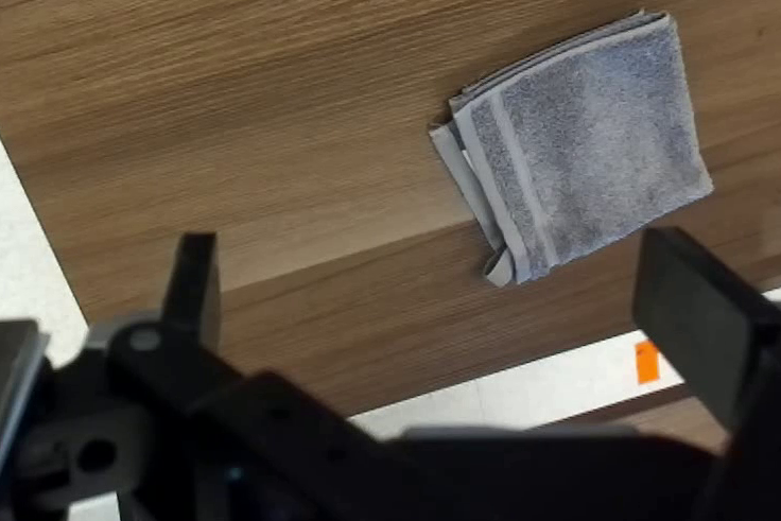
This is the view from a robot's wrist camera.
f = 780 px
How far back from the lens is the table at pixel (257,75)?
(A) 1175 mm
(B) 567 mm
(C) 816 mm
(B)
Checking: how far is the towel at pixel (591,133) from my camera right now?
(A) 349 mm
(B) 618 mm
(B)
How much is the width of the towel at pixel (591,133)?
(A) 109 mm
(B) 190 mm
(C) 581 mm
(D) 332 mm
(B)
